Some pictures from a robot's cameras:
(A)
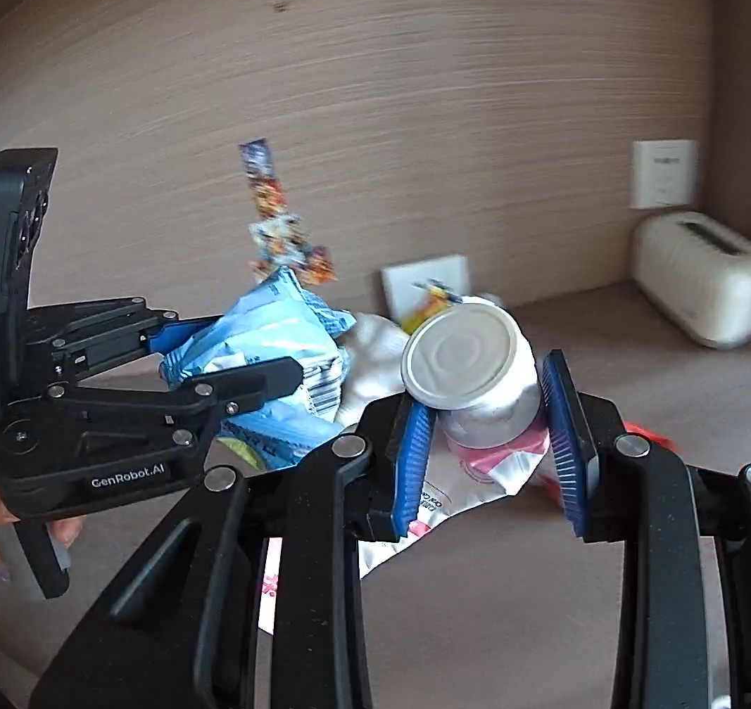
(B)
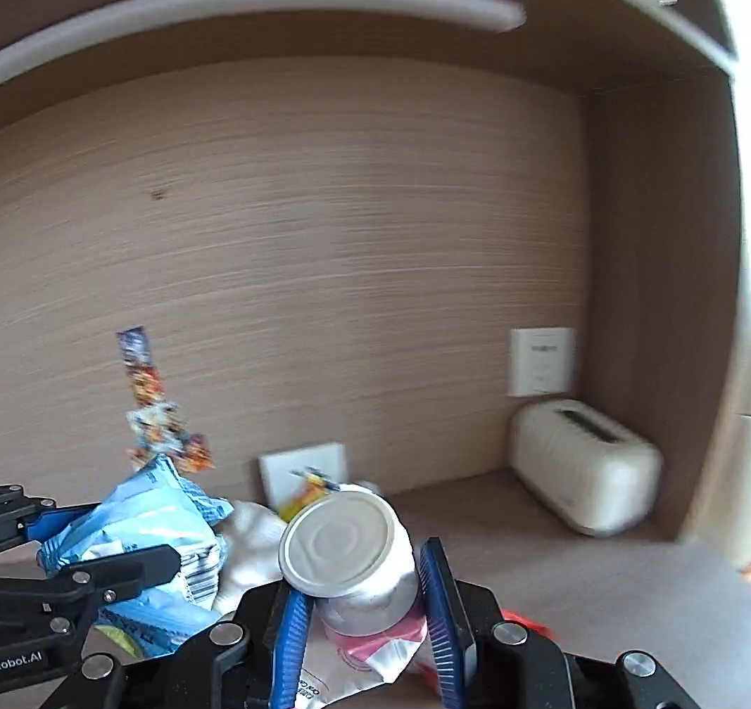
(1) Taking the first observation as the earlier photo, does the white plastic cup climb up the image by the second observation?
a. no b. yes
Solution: a
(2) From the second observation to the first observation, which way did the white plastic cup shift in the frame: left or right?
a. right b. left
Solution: a
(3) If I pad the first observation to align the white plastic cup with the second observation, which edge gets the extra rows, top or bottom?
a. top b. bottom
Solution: a
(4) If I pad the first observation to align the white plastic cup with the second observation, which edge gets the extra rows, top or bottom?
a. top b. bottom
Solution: a
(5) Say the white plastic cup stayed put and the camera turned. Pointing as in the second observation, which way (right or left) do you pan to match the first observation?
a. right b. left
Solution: b
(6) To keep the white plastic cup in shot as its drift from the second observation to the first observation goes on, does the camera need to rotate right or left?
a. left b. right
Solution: b
